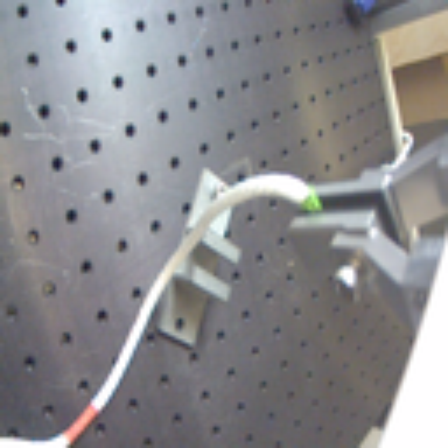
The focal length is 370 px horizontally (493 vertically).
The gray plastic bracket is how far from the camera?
Approx. 0.220 m
